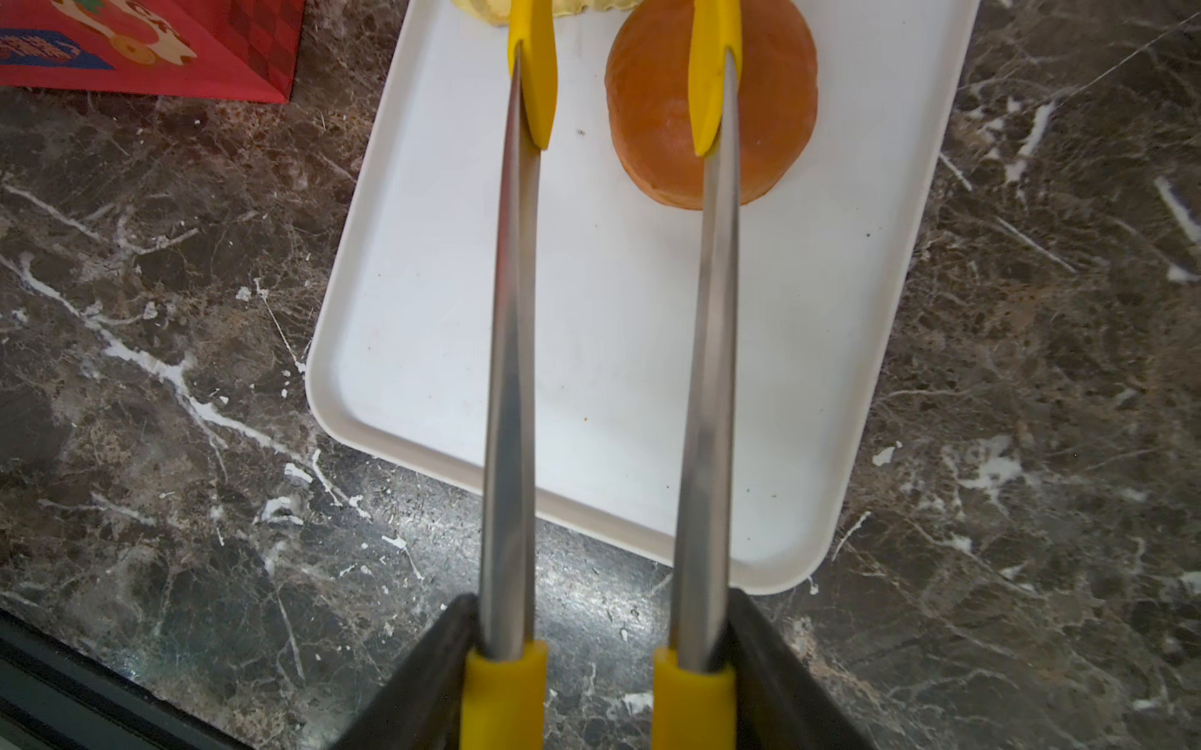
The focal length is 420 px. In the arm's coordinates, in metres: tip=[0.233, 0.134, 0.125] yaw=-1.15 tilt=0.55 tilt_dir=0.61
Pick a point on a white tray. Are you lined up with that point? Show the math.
White tray: pixel (398, 360)
Spot straight below the gripper: (626, 501)
Gap right in the picture ≈ -0.123 m
Gap up in the picture ≈ 0.065 m
Picture right, in the arm's axes = (cos(yaw), sin(yaw)) = (cos(-1.15), sin(-1.15)) = (0.408, -0.913)
Picture up, in the arm's axes = (-sin(yaw), cos(yaw)) = (0.913, 0.408)
Move = gap right * picture right + gap up * picture up = -0.123 * (0.408, -0.913) + 0.065 * (0.913, 0.408) = (0.009, 0.139) m
Goal = tip + move = (0.233, 0.134) + (0.009, 0.139) = (0.242, 0.273) m
Length of the move = sqrt(0.009^2 + 0.139^2) = 0.139 m
Lined up (within 0.02 m)? 0.139 >= 0.02, so no
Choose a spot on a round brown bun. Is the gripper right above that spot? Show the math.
Round brown bun: pixel (648, 55)
Spot straight below the gripper: (626, 501)
Gap right in the picture ≈ 0.010 m
Gap up in the picture ≈ 0.165 m
Picture right, in the arm's axes = (cos(yaw), sin(yaw)) = (cos(-1.15), sin(-1.15)) = (0.408, -0.913)
Picture up, in the arm's axes = (-sin(yaw), cos(yaw)) = (0.913, 0.408)
Move = gap right * picture right + gap up * picture up = 0.010 * (0.408, -0.913) + 0.165 * (0.913, 0.408) = (0.155, 0.058) m
Goal = tip + move = (0.233, 0.134) + (0.155, 0.058) = (0.388, 0.192) m
Length of the move = sqrt(0.155^2 + 0.058^2) = 0.165 m
Lined up (within 0.02 m)? 0.165 >= 0.02, so no
